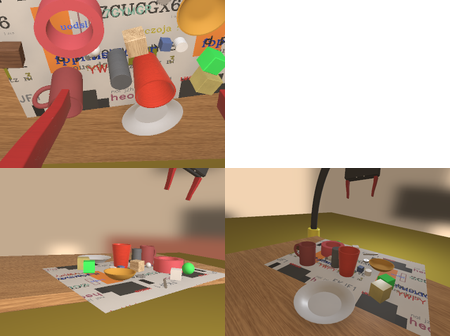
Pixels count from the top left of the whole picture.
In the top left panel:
I need the actual distance from the cube at (x=135, y=42) to the bulb at (x=93, y=53), not the on-screen one.
A) 9 centimeters B) 5 centimeters
A
At what distance from the camera does the cube at (x=135, y=42) appear?
A) 153 centimeters B) 80 centimeters C) 292 centimeters D) 42 centimeters
D
What's the depth to the cylinder at (x=118, y=69)?
A) 11 centimeters B) 43 centimeters C) 22 centimeters D) 6 centimeters
B
Estimate the real-world distance between the spot at (x=148, y=25) and the cylinder at (x=118, y=69).
A) 7 centimeters B) 10 centimeters
B
